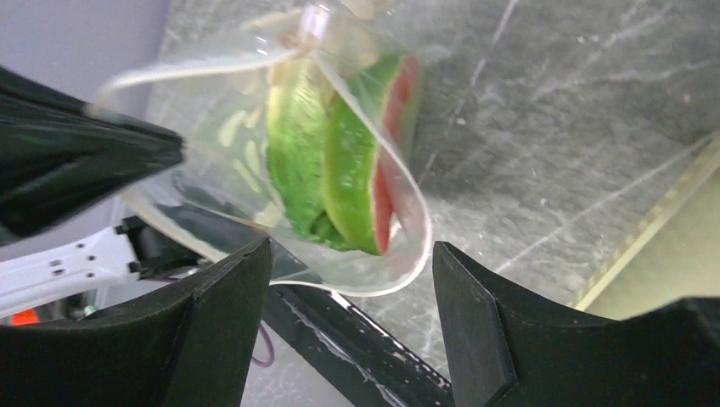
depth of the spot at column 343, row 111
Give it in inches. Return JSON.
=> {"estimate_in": 9.2}
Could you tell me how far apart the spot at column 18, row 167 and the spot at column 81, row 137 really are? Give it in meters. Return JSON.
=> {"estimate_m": 0.026}
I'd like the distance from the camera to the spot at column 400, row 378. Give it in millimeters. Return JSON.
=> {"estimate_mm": 439}
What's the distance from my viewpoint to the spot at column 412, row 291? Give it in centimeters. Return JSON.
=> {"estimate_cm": 42.2}
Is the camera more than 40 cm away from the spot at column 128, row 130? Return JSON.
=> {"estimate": false}
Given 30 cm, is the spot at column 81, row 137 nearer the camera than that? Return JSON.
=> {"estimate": true}
